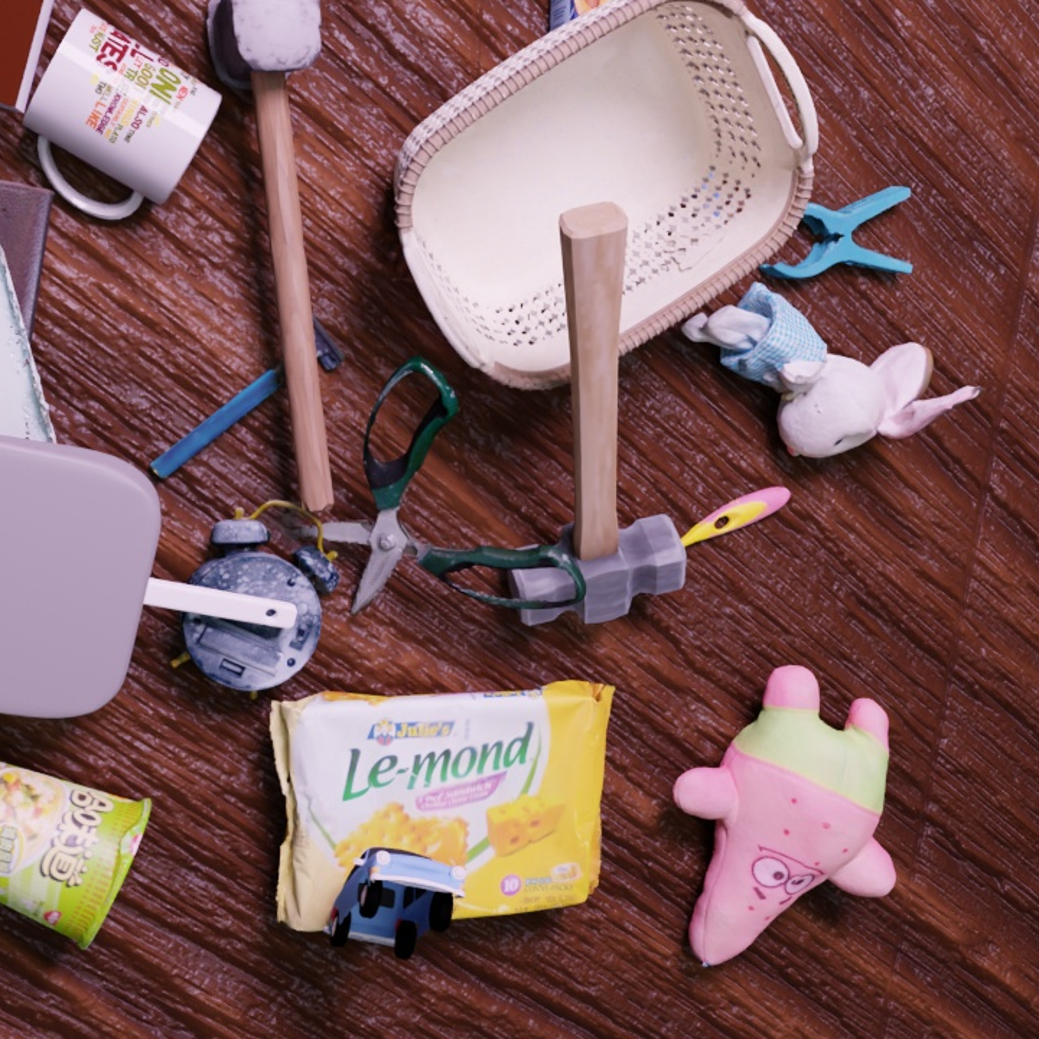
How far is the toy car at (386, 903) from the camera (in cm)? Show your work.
Edges: (338, 893), (450, 924)
Physical size across the view ≈ 7.0 cm
Size in pixels = √((450 - 338)² + (924 - 893)²) = 116 px
Focal length ≈ 1320 px
Depth = focal length · physical size / size in pixels = 1320 · 7.0 / 116 = 79.7 cm
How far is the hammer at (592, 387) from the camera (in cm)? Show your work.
Edges: (600, 202), (597, 624)
Physical size across the view ≈ 26.1 cm
Size in pixels = √((600 - 597)² + (624 - 202)²) = 422 px
Depth = focal length · physical size / size in pixels = 1320 · 26.1 / 422 = 81.6 cm
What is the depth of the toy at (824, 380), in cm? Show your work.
Edges: (683, 325), (934, 421)
Physical size across the view ≈ 19.1 cm
Size in pixels = √((934 - 683)² + (421 - 325)²) = 269 px
Depth = focal length · physical size / size in pixels = 1320 · 19.1 / 269 = 93.7 cm
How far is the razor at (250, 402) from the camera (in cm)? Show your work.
Edges: (160, 479), (329, 334)
Physical size across the view ≈ 14.3 cm
Size in pixels = √((329 - 160)² + (479 - 334)²) = 223 px
Depth = focal length · physical size / size in pixels = 1320 · 14.3 / 223 = 84.6 cm
